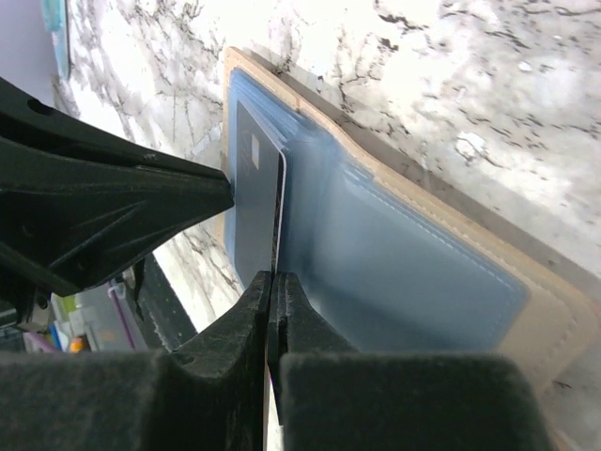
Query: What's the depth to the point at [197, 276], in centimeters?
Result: I'd estimate 27.4 centimeters.
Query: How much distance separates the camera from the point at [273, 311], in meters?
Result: It's 0.103 meters away.
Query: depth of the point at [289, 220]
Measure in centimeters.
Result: About 14.4 centimeters.
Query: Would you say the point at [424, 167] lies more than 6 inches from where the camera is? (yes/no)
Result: no
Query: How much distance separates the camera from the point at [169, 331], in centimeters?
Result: Estimated at 35.1 centimeters.
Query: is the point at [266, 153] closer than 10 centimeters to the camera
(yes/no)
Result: no
